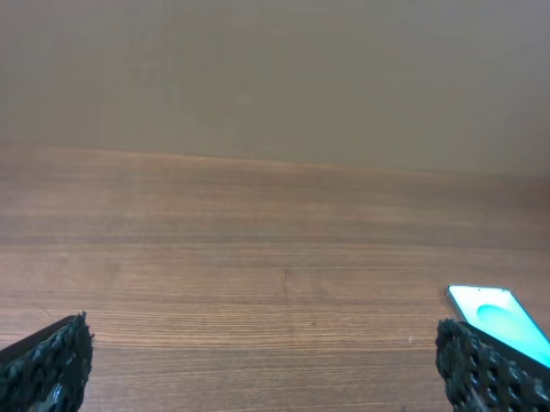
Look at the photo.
[request] To get my fingers lined up with the phone, which way and how far do I move sideways (mm)? Just the number. Positive means right.
[reply] 214
[request] How far past the fingertips, in the pointing direction, is the phone (mm)? Just the number.
[reply] 212
